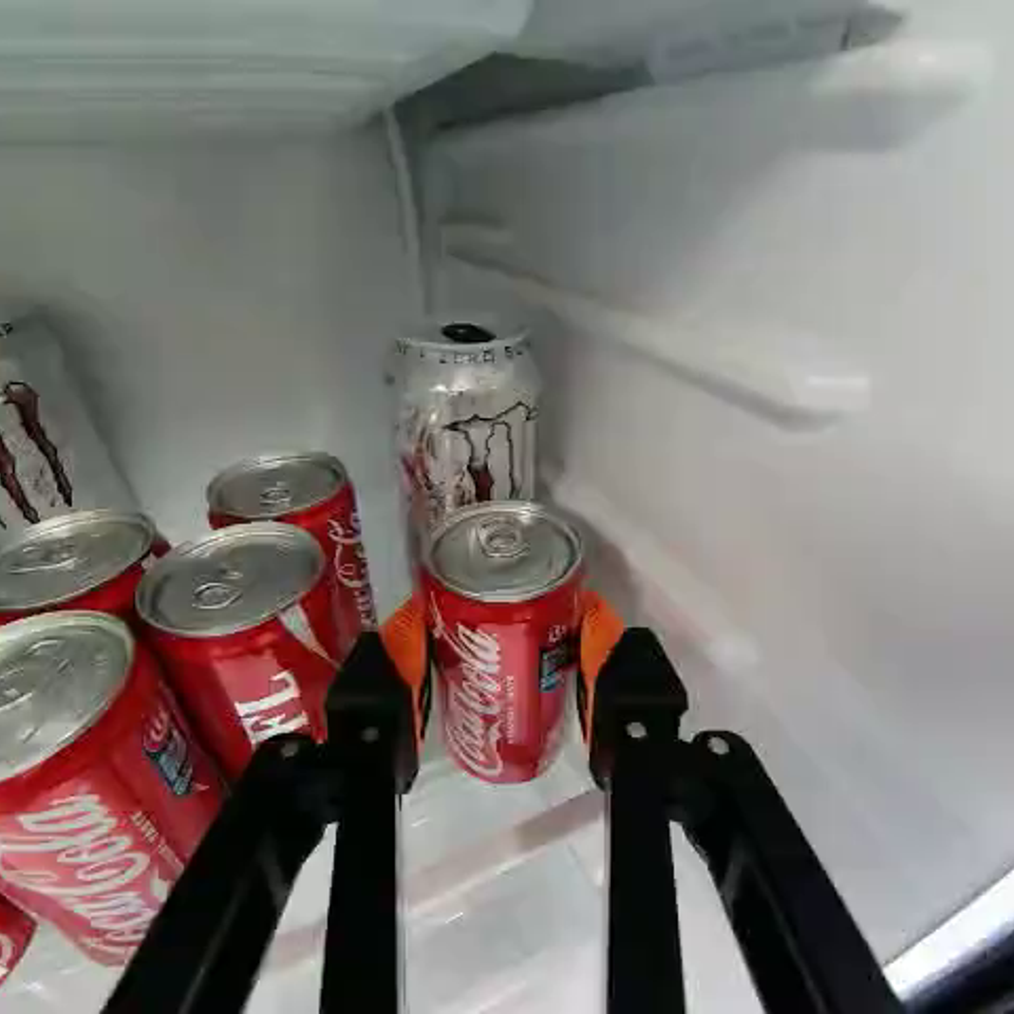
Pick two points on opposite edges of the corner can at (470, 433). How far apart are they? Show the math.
Actual size ~ 5.8 cm
Endpoints: (396, 444), (538, 424)
Size in pixels = sqrt((538 - 396)**2 + (444 - 424)**2) = 143 px
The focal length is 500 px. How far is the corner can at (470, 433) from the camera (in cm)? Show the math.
Distance from the camera = focal length * actual size / size in pixels = 500 * 5.8 / 143 = 20.3 cm
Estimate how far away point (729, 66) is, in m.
0.12
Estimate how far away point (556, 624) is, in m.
0.14
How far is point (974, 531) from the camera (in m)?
0.10
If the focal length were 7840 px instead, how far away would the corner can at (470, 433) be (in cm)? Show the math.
Distance from the camera = focal length * actual size / size in pixels = 7840 * 5.8 / 143 = 318.0 cm
